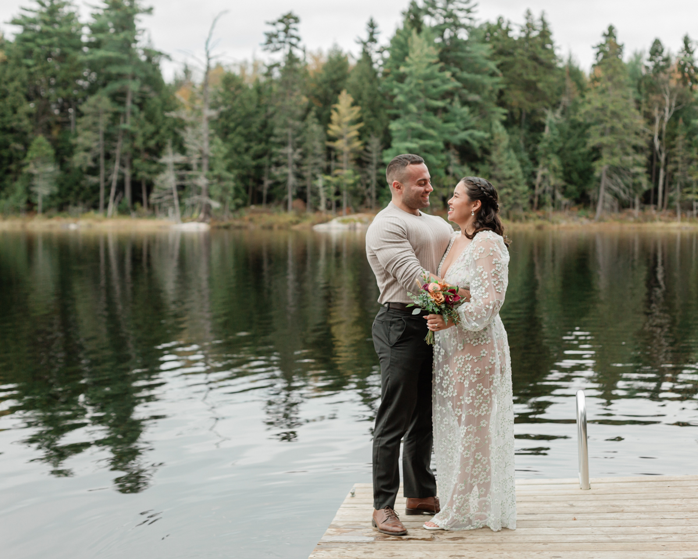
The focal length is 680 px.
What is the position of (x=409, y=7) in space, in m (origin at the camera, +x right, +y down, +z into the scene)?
(5.35, -23.86, 60.06)

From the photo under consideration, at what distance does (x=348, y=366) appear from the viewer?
1084 cm

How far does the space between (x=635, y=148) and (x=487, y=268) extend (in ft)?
213

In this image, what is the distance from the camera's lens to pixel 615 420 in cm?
799

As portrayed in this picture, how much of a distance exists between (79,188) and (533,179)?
39452mm

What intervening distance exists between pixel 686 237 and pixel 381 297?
145ft

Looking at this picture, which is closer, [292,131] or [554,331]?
[554,331]

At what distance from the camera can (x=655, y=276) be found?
21.8m

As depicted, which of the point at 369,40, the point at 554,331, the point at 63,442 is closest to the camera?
the point at 63,442

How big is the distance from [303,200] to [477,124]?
16725mm

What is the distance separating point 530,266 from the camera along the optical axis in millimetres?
25078

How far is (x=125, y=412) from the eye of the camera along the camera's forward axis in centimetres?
848

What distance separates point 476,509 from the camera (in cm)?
399

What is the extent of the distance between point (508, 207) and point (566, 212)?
6.47 meters

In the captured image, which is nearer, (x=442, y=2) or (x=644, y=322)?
(x=644, y=322)

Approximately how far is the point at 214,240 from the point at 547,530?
37.6 meters

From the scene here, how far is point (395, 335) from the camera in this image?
400cm

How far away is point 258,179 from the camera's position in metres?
62.4

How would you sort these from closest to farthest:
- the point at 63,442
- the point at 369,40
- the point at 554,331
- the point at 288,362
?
the point at 63,442
the point at 288,362
the point at 554,331
the point at 369,40

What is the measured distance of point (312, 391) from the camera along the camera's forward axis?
942 centimetres

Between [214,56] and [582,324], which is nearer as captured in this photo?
[582,324]

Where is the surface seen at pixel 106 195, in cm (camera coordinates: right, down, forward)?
(-2113, -728, 5956)

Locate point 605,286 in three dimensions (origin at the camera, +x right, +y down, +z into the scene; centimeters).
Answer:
(736, 21, 1961)
